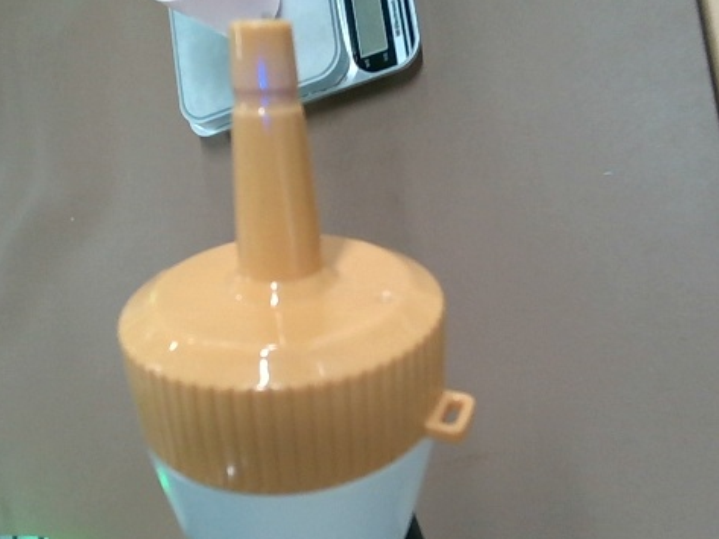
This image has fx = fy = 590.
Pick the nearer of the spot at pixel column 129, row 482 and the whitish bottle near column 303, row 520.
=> The whitish bottle near column 303, row 520.
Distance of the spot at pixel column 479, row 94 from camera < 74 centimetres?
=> Yes.
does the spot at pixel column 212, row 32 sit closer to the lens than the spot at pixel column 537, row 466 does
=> No.
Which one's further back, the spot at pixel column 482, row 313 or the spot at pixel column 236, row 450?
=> The spot at pixel column 482, row 313.
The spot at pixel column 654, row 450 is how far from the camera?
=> 36 centimetres.
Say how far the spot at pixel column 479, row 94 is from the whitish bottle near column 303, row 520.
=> 38 centimetres.
